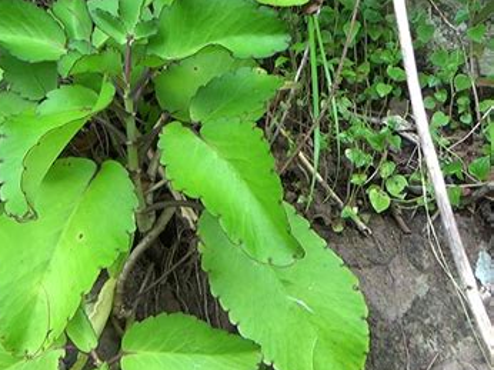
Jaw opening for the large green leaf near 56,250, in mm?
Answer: I'd say 80 millimetres.
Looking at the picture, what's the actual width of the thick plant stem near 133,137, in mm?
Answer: I'd say 10 millimetres.
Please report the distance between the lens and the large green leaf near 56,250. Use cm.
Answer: That's 82.1 centimetres.
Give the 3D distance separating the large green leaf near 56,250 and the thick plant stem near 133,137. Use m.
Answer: The distance is about 0.128 metres.
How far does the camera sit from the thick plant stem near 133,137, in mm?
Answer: Roughly 904 millimetres.
